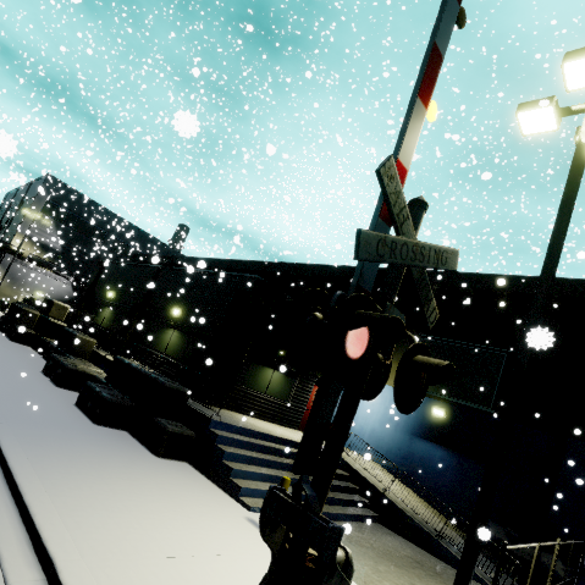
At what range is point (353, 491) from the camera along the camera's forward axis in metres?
13.6

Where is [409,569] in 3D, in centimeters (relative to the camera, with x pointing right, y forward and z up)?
(294, 954, -701)

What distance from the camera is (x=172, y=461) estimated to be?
10.2m

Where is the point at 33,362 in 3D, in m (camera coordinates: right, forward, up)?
(-11.40, 16.54, -3.11)

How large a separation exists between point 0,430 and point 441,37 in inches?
383

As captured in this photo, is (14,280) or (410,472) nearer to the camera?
(410,472)

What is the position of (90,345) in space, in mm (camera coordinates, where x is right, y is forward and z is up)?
(-9323, 17532, -2484)

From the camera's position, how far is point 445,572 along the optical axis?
34.5 feet

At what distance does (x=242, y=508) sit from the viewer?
343 inches

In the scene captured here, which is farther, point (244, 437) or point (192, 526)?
point (244, 437)

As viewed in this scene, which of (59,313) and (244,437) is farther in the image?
(59,313)

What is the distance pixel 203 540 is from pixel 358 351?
5.33 metres

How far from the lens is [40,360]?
17564 millimetres

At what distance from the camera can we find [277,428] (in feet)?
50.4

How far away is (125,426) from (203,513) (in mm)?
5028

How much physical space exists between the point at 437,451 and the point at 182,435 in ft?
36.3

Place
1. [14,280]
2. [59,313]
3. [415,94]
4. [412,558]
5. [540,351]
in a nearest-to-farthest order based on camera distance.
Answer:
[415,94]
[412,558]
[540,351]
[59,313]
[14,280]

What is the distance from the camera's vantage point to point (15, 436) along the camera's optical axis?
7.58m

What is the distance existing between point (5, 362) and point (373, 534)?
14.4 metres

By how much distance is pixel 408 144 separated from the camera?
3899 millimetres

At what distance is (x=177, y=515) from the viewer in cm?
694

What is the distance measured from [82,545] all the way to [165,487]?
335 cm

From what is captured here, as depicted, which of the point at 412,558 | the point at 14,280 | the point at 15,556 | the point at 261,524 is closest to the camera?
the point at 261,524
